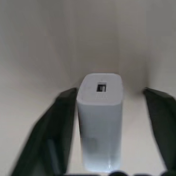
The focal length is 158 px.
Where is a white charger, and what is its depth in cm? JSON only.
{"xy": [100, 120], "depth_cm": 8.1}
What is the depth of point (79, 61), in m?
0.103
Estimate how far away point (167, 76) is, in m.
0.100
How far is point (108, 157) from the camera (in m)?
0.090
